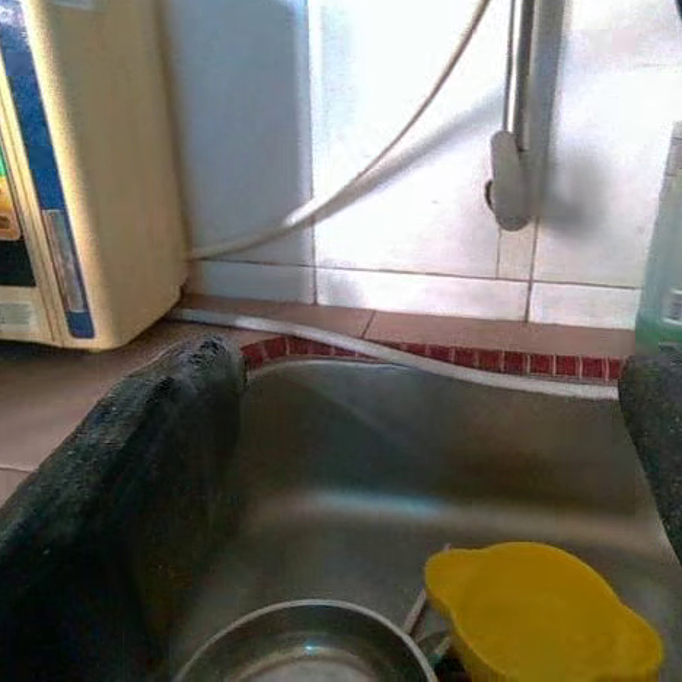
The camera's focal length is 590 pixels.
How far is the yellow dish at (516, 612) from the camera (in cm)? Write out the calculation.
True size ≈ 13.7 cm
Endpoints: (420, 612), (637, 612)
Size in pixels = 637 − 420 = 217 px
Depth = focal length × true size ÷ size in pixels = 590 × 13.7 ÷ 217 = 37.2 cm
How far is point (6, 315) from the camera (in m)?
0.392
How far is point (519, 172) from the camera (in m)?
0.393
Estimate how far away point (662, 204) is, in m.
0.418
